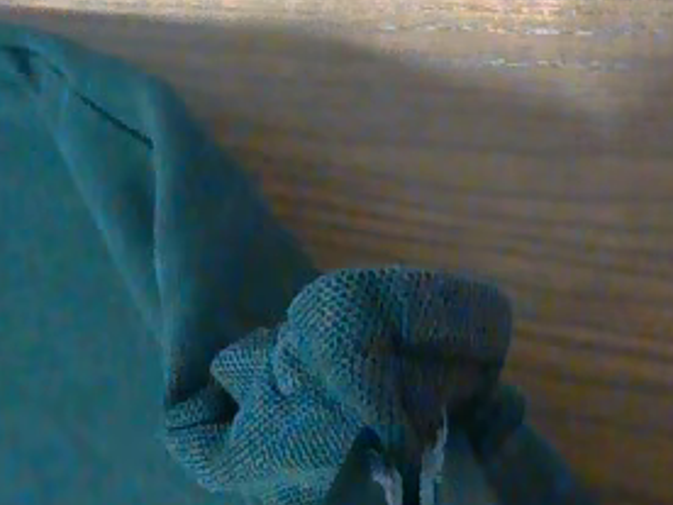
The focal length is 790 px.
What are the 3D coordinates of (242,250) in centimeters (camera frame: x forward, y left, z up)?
(20.6, 2.3, 0.1)

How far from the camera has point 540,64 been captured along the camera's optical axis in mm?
204

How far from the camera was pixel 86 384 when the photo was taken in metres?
0.263

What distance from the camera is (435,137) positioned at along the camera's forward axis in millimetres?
216

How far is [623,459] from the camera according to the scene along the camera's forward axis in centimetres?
19.4

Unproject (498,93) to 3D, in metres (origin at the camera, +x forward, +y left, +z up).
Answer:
(0.209, -0.044, 0.043)

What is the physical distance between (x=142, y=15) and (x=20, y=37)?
0.045 metres

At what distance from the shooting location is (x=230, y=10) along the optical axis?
246mm

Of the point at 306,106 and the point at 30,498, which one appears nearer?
the point at 306,106

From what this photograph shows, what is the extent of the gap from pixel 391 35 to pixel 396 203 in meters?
0.048

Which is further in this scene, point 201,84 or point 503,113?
point 201,84

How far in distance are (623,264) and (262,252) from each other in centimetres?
9.2

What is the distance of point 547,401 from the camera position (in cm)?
20.2

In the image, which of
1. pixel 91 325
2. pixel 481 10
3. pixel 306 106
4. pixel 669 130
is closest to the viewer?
pixel 669 130

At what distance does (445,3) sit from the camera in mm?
216

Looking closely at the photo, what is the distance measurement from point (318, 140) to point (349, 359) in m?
0.131

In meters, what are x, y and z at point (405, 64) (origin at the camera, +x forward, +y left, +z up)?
(0.220, -0.020, 0.053)

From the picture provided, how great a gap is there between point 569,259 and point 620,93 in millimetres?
45

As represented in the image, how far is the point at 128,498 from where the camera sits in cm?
25.3

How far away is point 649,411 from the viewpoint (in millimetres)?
191

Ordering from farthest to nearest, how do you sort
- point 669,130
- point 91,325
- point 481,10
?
point 91,325, point 481,10, point 669,130

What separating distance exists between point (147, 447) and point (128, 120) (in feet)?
0.327
